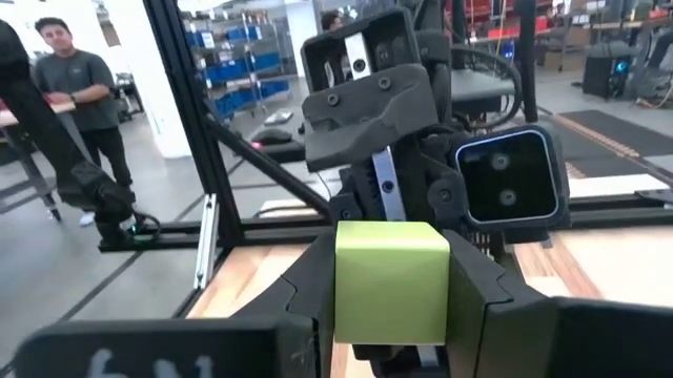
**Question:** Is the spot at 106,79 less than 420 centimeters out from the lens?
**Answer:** yes

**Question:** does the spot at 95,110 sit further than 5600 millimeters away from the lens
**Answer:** no

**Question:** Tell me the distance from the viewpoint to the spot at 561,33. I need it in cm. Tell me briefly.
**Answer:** From where the picture was taken, the spot at 561,33 is about 472.5 centimeters away.

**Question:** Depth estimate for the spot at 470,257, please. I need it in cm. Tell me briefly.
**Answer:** In this image, the depth of the spot at 470,257 is roughly 8.2 centimeters.

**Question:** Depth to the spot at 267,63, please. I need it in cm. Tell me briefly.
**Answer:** The spot at 267,63 sits 493.2 centimeters from the camera.

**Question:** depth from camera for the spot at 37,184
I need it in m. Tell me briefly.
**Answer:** From where the picture was taken, the spot at 37,184 is about 2.366 meters away.

